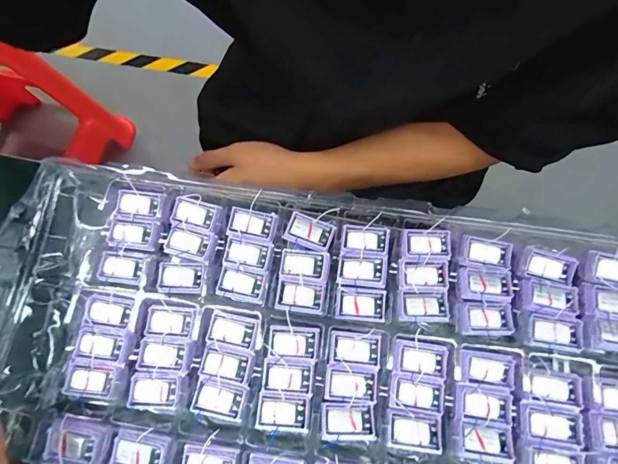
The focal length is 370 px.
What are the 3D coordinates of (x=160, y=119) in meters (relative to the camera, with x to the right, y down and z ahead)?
(-0.473, -0.358, 1.186)

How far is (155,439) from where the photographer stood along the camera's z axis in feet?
0.77

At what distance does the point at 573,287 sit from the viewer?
254 millimetres

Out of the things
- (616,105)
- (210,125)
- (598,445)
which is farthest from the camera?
(210,125)

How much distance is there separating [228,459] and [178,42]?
122.6cm

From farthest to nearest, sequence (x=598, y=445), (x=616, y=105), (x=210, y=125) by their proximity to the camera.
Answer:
1. (x=210, y=125)
2. (x=616, y=105)
3. (x=598, y=445)

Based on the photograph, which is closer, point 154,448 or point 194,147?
point 154,448

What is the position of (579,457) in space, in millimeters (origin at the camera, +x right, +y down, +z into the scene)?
(163, 136, 225)

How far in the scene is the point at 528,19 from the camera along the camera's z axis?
0.728 ft

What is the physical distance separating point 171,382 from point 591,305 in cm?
28.4

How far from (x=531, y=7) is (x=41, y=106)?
56.85 inches

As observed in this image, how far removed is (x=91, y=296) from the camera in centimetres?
25.9

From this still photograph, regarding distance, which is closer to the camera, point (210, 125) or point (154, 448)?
point (154, 448)

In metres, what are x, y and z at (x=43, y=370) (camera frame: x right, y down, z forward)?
(-0.183, 0.095, 0.258)

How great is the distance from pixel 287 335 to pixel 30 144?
4.519 feet

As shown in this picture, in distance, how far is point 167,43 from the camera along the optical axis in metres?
1.14

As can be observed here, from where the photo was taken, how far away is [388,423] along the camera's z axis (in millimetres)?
235

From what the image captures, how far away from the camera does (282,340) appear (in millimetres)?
252

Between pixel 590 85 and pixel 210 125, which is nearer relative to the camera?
pixel 590 85

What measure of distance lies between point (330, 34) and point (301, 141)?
0.12 metres

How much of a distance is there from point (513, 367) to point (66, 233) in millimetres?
327

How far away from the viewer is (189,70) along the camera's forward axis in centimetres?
122.4

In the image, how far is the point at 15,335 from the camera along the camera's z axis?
10.00 inches
